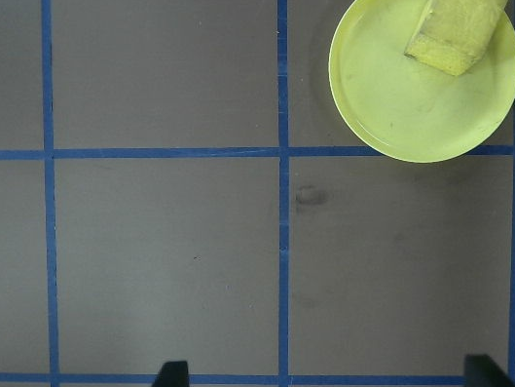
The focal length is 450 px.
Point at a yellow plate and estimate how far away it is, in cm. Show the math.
Pixel: (418, 114)
Edge pixels: (344, 15), (500, 123)
Size in the image = √((500 - 344)² + (123 - 15)²) = 190 px
True size ≈ 18.5 cm
Depth = focal length × true size / size in the image = 450 × 18.5 / 190 = 43.8 cm
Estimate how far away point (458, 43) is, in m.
0.395
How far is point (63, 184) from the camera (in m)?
0.469
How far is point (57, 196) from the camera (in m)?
0.470
